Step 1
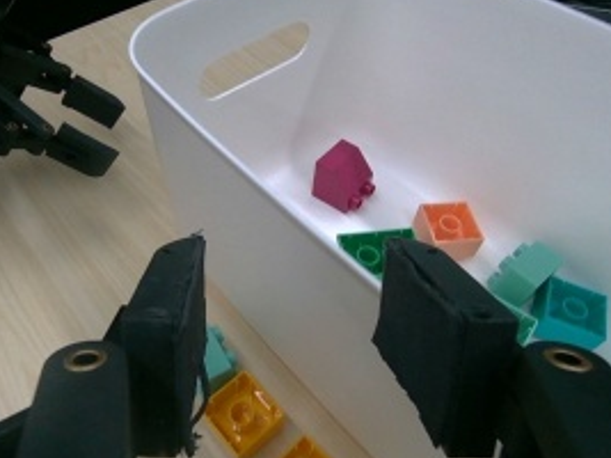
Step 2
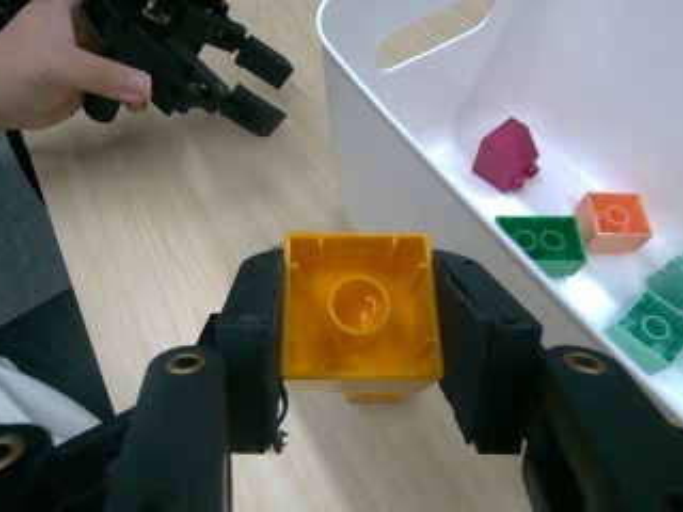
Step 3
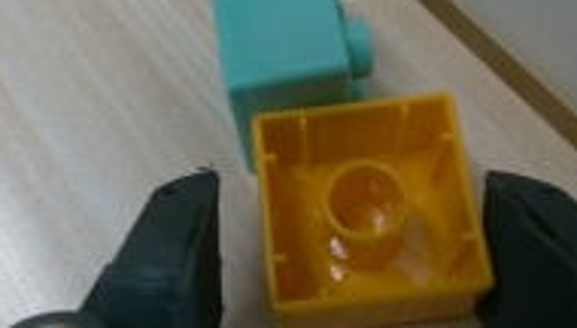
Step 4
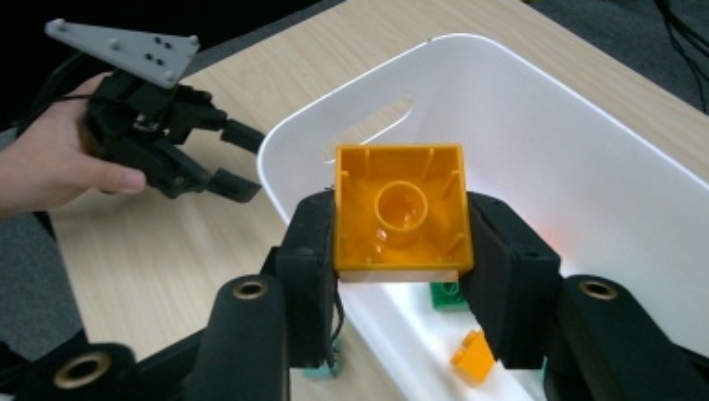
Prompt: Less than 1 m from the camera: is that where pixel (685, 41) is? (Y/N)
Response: N

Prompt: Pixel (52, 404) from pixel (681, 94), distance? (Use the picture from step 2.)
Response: 0.424 m

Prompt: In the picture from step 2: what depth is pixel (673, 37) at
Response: 0.249 m

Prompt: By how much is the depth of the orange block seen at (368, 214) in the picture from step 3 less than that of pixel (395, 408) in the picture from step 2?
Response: 0.170 m

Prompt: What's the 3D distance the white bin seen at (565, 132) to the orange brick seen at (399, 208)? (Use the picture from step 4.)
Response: 0.196 m

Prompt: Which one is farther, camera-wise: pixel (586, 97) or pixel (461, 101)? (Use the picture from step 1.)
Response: pixel (461, 101)

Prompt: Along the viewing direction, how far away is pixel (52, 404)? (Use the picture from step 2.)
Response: 0.301 m

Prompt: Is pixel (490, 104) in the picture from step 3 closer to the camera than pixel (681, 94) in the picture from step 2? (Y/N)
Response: Y

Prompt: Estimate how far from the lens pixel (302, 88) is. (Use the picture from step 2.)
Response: 0.394 m

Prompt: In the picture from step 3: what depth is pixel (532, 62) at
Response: 0.114 m

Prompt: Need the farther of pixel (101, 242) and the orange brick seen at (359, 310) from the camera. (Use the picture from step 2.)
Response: pixel (101, 242)

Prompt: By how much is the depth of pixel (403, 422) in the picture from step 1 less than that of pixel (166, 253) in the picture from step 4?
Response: 0.178 m

